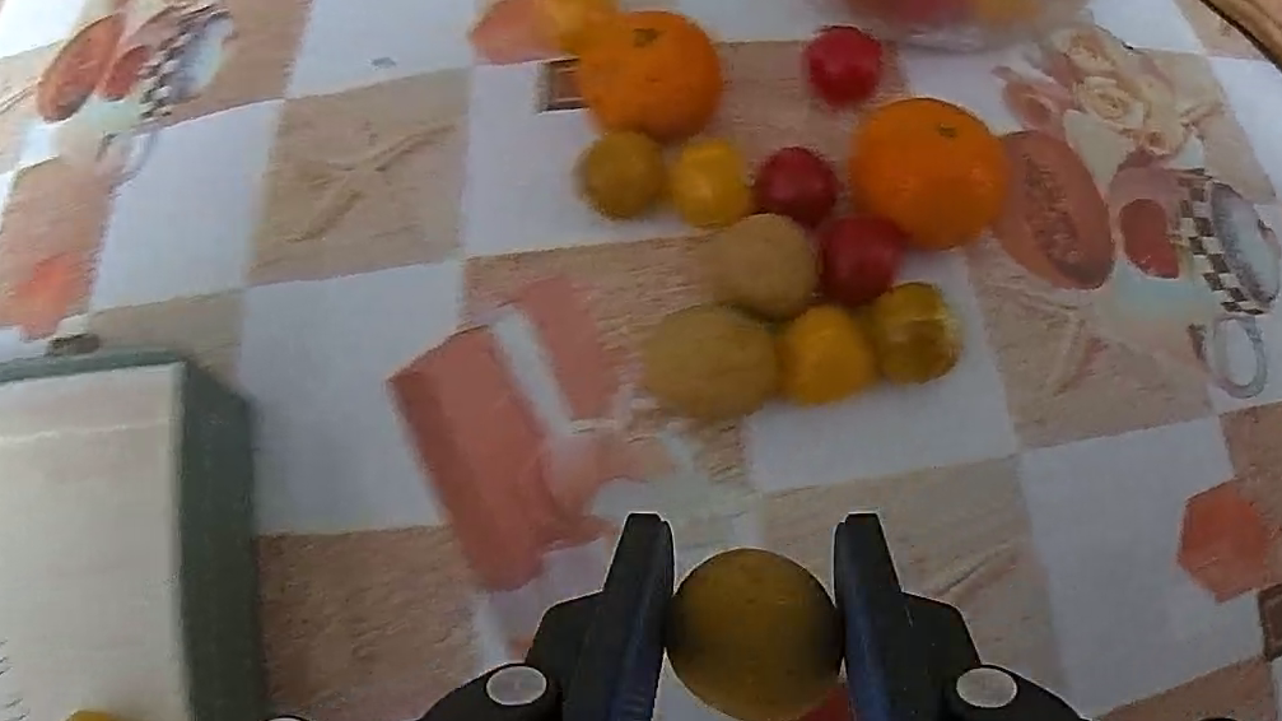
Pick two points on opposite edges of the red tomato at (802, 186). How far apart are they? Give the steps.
Actual size ≈ 1.9 cm
Opposite edges: (759, 170), (836, 199)
Apparent size = √((836 - 759)² + (199 - 170)²) = 82 px
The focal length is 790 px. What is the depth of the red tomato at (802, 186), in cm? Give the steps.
Depth = focal length · actual size / apparent size = 790 · 1.9 / 82 = 18.3 cm
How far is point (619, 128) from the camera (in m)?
0.188
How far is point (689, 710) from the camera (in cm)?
15.0
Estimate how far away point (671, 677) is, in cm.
15.2
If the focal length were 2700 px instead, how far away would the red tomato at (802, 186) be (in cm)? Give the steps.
Depth = focal length · actual size / apparent size = 2700 · 1.9 / 82 = 62.6 cm
